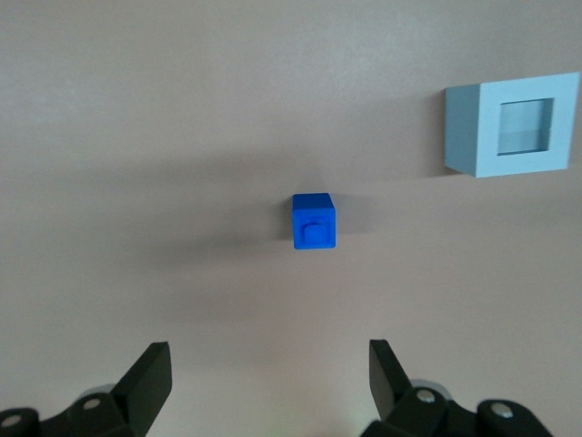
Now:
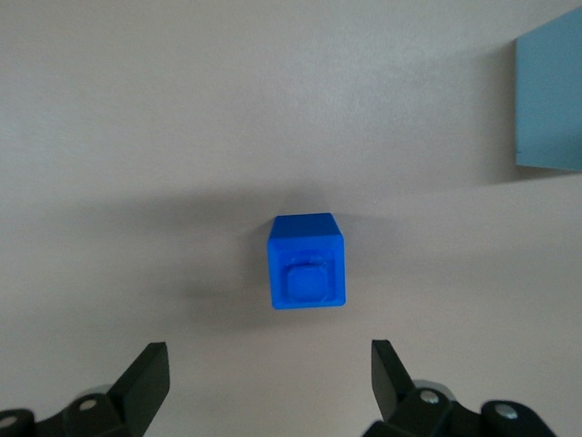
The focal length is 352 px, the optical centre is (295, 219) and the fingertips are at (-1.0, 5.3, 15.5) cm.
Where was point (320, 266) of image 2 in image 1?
[322, 225]
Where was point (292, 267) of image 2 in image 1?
[306, 225]
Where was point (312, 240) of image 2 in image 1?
[318, 210]
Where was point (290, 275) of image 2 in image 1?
[305, 230]
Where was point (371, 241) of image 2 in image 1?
[353, 211]
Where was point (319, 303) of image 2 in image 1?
[320, 246]
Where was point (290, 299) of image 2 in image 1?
[305, 243]
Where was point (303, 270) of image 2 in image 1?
[312, 227]
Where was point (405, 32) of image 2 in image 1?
[376, 80]
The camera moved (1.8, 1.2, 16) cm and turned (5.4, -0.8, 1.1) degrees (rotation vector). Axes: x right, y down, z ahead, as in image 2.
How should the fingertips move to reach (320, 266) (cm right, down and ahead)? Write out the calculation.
In image 1: (322, 225)
Lens distortion: small
Corrected for the turn = (322, 225) rotated by (-5.4, 0.8, -1.1) degrees = (328, 258)
Disparity in x = 328 − 320 = 8 px, too small to triangulate
Estimated depth ≈ 20.6 cm
Right of the camera = (x − centre x) × depth ÷ focal length = (320 − 295) × 20.6 ÷ 352 = 1.5 cm
Down from the camera = (y − centre y) × depth ÷ focal length = (266 − 219) × 20.6 ÷ 352 = 2.8 cm
From the fingertips = (right, down, depth) − fingertips = (1.5, 2.8, 20.6) − (-1.0, 5.3, 15.5) = (2.5, -2.5, 5.1) cm
Between the fingers? no
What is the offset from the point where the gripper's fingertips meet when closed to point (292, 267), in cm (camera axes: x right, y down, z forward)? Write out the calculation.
In image 1: (306, 225)
Lens distortion: small
Corrected for the turn = (306, 225) rotated by (-5.4, 0.8, -1.1) degrees = (311, 258)
Disparity in x = 311 − 292 = 19 px
Pixels from centre = 311 − 295 = 16 px
Depth = (focal length × move right − pixels from centre × move ahead) ÷ disparity = (352 × 1.8 − 16 × 16) ÷ 19 = (633.6 − 256) ÷ 19 = 377.6 ÷ 19 = 19.9 cm
Right of the camera = (x − centre x) × depth ÷ focal length = (292 − 295) × 19.9 ÷ 352 = -0.2 cm
Down from the camera = (y − centre y) × depth ÷ focal length = (267 − 219) × 19.9 ÷ 352 = 2.7 cm
From the fingertips = (right, down, depth) − fingertips = (-0.2, 2.7, 19.9) − (-1.0, 5.3, 15.5) = (0.8, -2.6, 4.4) cm
Between the fingers? no
